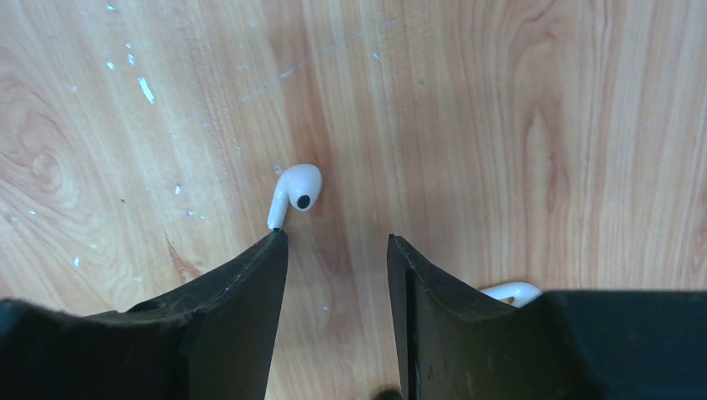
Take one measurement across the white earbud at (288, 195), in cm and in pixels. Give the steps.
Real size: about 1.6 cm
Edges: (274, 192), (314, 202)
Size in pixels = sqrt((314 - 274)^2 + (202 - 192)^2) = 41 px
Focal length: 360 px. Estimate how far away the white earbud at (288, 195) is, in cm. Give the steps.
Depth = focal length * real size / size in pixels = 360 * 1.6 / 41 = 14.0 cm
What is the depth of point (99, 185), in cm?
13.7
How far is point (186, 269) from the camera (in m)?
0.153
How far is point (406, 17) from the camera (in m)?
0.127
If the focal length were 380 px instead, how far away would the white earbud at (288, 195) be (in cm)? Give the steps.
Depth = focal length * real size / size in pixels = 380 * 1.6 / 41 = 14.8 cm
